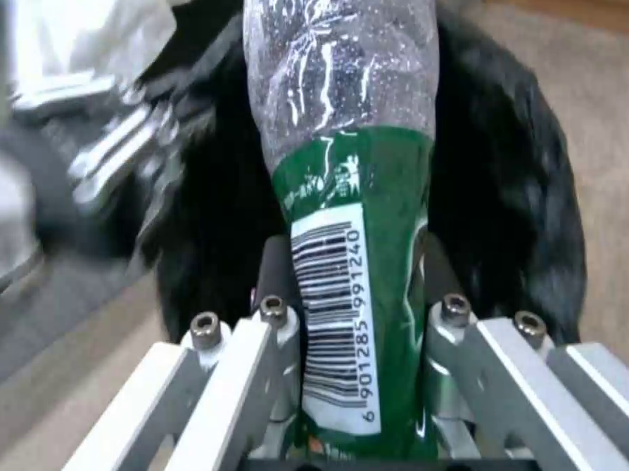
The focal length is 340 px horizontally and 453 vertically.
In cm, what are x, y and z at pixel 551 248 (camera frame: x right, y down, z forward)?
(14.0, 0.6, 20.2)

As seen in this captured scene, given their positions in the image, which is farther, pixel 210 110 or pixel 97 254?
pixel 210 110

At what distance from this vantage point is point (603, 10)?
2.297 feet

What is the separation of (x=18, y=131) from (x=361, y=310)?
0.15 m

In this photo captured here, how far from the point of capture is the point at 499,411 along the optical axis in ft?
0.23

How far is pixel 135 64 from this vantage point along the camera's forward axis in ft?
1.51

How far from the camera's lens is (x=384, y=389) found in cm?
8.8

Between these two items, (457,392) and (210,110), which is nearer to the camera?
(457,392)

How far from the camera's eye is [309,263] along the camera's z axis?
92 mm

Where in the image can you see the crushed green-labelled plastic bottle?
(351, 194)

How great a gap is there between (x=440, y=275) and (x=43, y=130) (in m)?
0.17

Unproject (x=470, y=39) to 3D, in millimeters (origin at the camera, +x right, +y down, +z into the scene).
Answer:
(90, -84, 197)

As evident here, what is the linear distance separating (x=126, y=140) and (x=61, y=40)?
333mm

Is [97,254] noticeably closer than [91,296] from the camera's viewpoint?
Yes

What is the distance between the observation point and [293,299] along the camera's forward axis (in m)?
0.10

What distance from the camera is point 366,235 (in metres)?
0.09

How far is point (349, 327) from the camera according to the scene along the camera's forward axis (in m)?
0.09

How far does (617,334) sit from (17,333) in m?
0.94
